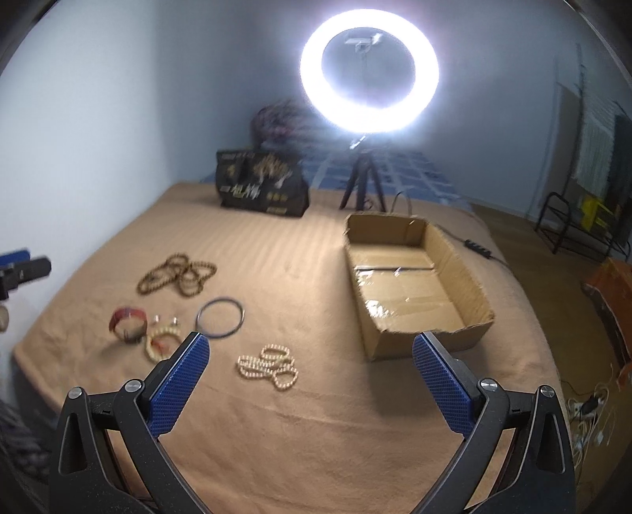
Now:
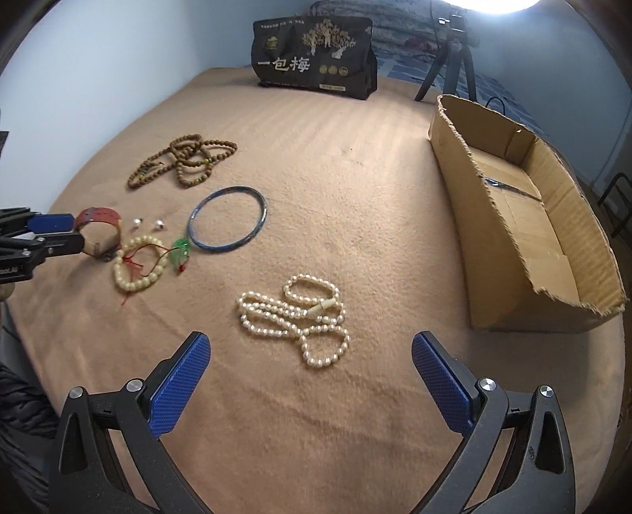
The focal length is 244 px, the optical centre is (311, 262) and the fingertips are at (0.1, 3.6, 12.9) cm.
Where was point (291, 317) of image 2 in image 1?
[266, 366]
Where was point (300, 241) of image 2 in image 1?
[266, 328]
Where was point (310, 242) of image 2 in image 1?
[271, 328]
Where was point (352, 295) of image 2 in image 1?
[297, 352]
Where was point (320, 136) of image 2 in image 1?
[270, 257]
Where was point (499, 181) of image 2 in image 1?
[394, 266]
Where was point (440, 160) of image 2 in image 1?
[349, 262]
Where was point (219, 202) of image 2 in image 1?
[213, 308]
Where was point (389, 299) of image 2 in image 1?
[317, 352]
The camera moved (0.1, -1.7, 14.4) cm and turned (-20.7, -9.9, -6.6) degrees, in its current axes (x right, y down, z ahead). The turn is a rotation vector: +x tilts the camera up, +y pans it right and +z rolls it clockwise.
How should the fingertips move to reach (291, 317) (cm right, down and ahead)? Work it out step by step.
Same point in image 1: (266, 366)
Lens distortion: too large to triangulate
Depth ~ 14.4 cm
Right of the camera = (x - centre x) * depth / focal length = (291 - 311) * 14.4 / 244 = -1.2 cm
Down from the camera = (y - centre y) * depth / focal length = (317 - 262) * 14.4 / 244 = 3.2 cm
Offset = (right, down, depth) - fingertips = (-1.2, 3.2, 14.4) - (0.1, 3.6, 12.9) = (-1.3, -0.4, 1.5) cm
Would closing now pinch that exact spot? no
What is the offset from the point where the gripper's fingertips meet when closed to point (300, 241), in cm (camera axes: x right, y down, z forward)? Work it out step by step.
Same point in image 1: (266, 328)
Lens distortion: small
Without the rotation = (266, 328) rotated by (20.7, 9.9, 6.6) degrees = (308, 235)
Parallax in x = 308 - 300 = 8 px, too small to triangulate
Depth ~ 17.4 cm
Right of the camera = (x - centre x) * depth / focal length = (300 - 311) * 17.4 / 244 = -0.8 cm
Down from the camera = (y - centre y) * depth / focal length = (241 - 262) * 17.4 / 244 = -1.5 cm
Offset = (right, down, depth) - fingertips = (-0.8, -1.5, 17.4) - (0.1, 3.6, 12.9) = (-0.9, -5.1, 4.5) cm
Would closing now pinch that exact spot? no
